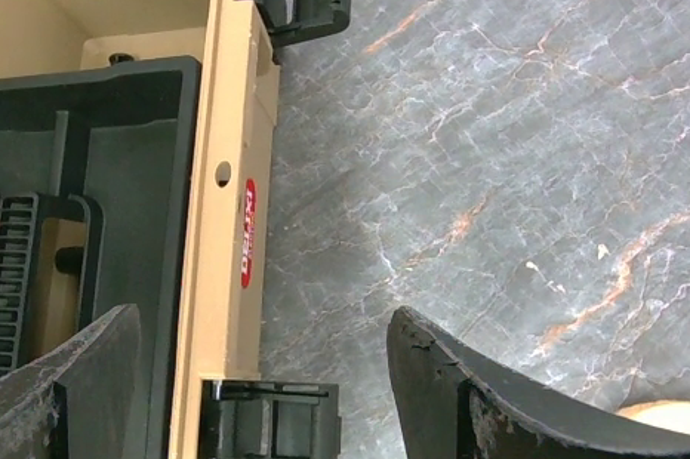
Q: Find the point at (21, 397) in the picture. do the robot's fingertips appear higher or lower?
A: Higher.
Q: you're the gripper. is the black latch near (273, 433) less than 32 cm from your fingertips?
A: Yes.
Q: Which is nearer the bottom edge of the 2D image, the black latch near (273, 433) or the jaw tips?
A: The black latch near (273, 433).
